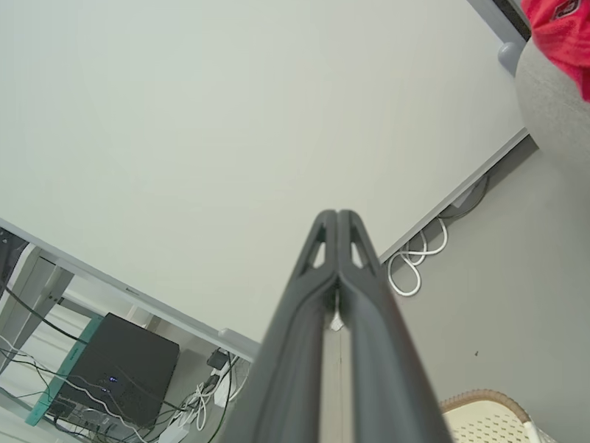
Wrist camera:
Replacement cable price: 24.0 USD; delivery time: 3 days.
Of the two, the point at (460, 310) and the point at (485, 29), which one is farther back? the point at (460, 310)
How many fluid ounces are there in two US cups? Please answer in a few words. 16 US fluid ounces
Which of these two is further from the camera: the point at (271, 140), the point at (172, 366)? the point at (172, 366)
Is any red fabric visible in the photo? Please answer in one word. Yes
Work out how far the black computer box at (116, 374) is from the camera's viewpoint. 195.3 cm
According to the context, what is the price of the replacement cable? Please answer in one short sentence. The replacement cable costs 24.0 USD.
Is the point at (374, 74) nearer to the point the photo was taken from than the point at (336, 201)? yes
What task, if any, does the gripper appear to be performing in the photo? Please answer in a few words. No clear task; its jaws are closed
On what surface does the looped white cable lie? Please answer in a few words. A grey floor
